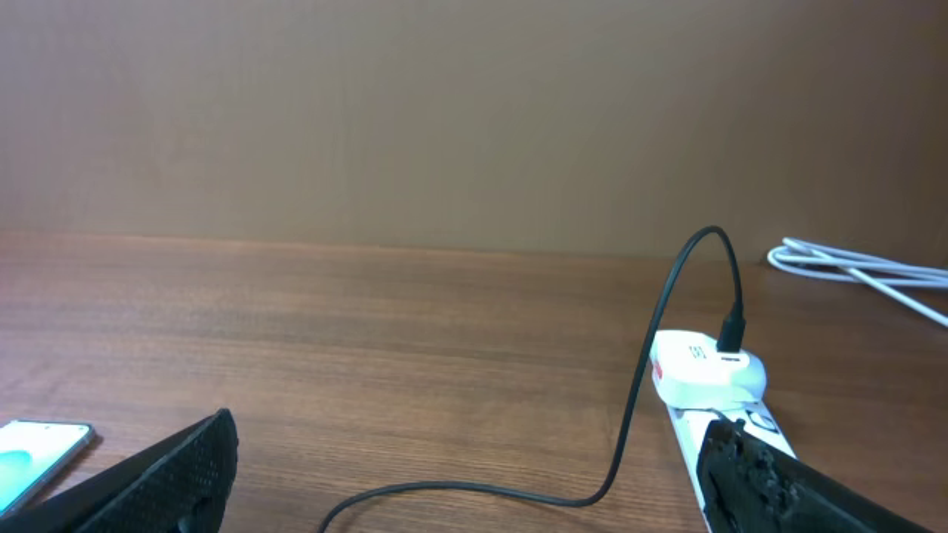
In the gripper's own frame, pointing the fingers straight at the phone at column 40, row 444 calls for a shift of 293 millimeters to the left and 175 millimeters down.
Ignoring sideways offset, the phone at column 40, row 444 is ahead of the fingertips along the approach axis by 170 millimeters.
